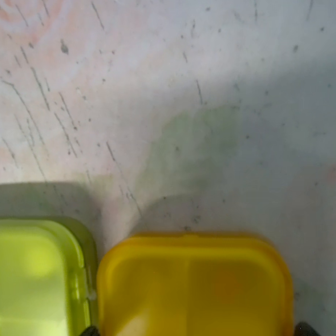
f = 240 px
what depth is the closed orange pillbox at (194,310) at
Roughly is fine. Use a full sentence. The camera is 79 mm from the closed orange pillbox at (194,310).
Compute the depth of point (323,37) in camera coordinates. Roughly is fine. Tell me briefly. I'd say 85 mm.
Need depth of point (260,266) from the camera. Roughly is fine. Tell me briefly. I'd estimate 73 mm.
For this image, determine the depth of point (177,54). Roughly is fine. Tell me briefly. It's about 99 mm away.
Under 200 mm from the camera, point (190,173)? Return a boolean. true
Estimate how far from the lens point (303,219) is. Roughly is fine. Tell me briefly. I'd say 89 mm.
